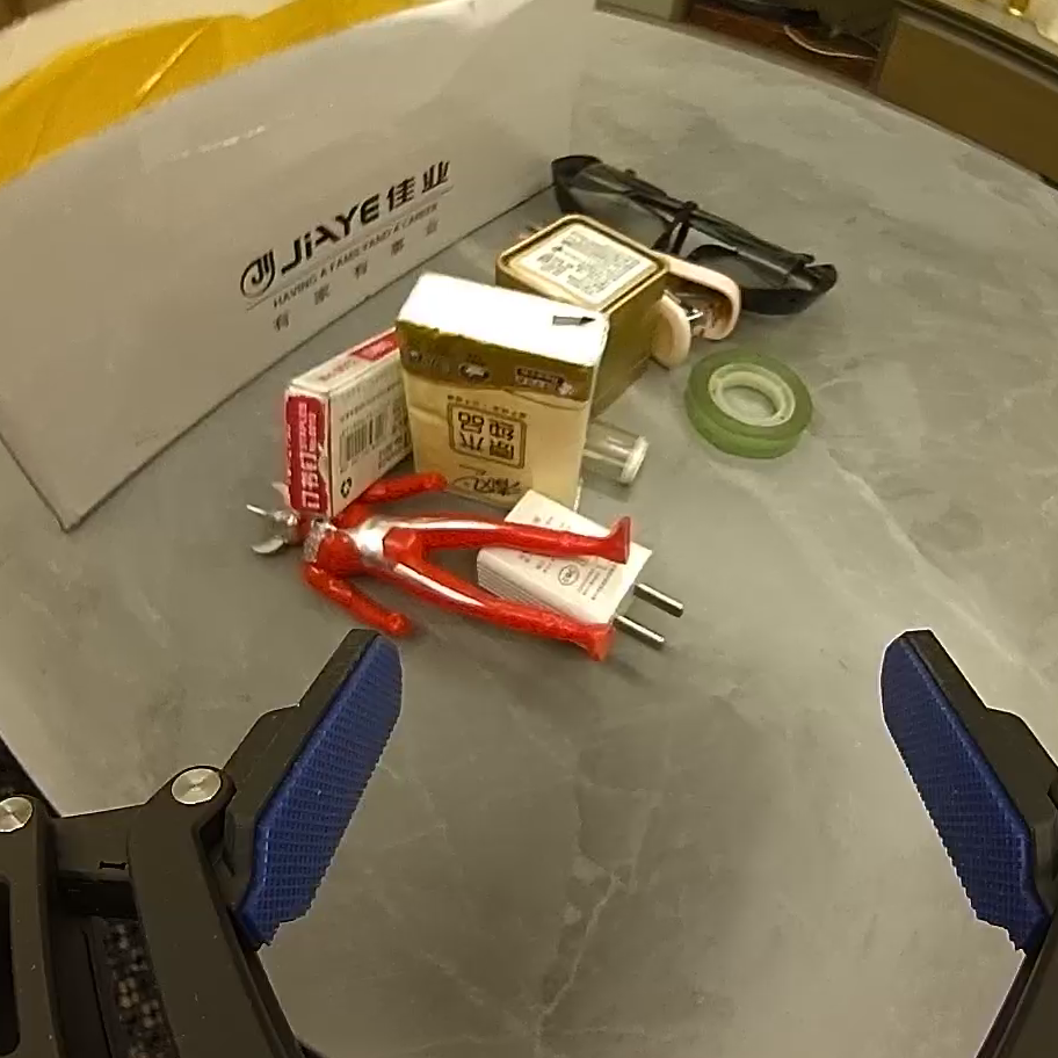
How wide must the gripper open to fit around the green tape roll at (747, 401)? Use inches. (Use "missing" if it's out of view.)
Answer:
1.9
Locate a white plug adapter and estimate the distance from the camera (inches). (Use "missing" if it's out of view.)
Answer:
(580, 577), 7.7 inches
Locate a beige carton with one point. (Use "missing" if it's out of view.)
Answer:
(499, 398)
